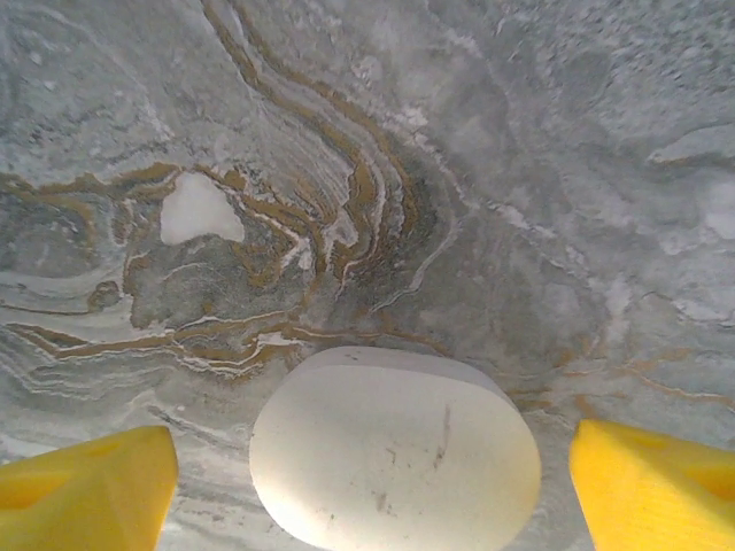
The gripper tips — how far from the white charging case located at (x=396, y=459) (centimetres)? 0.7
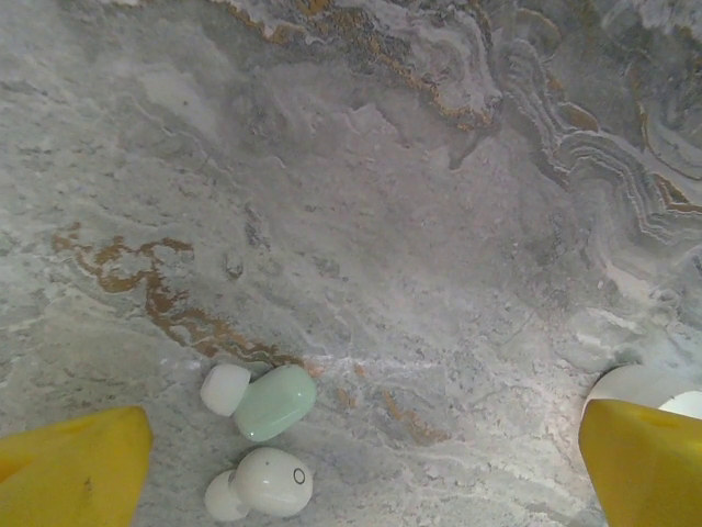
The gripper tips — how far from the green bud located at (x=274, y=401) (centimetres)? 2.4
